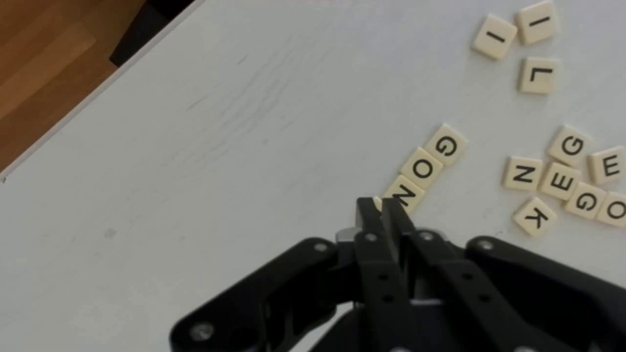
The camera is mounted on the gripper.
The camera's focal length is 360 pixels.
Query: Tell me the distance from the viewpoint to pixel (161, 54). Measure in m.
Result: 0.202
Query: what depth is the letter tiles @ (427, 173) at
Measure in m.
Result: 0.211
Query: Is the tabletop @ (235, 138) or is pixel (84, 39) the farther one from the camera?
Result: pixel (84, 39)
Query: What's the distance from my viewpoint to pixel (392, 300) in m?
Result: 0.088
Query: Between pixel (11, 82) and pixel (370, 77), which is at greater depth?
Result: pixel (11, 82)
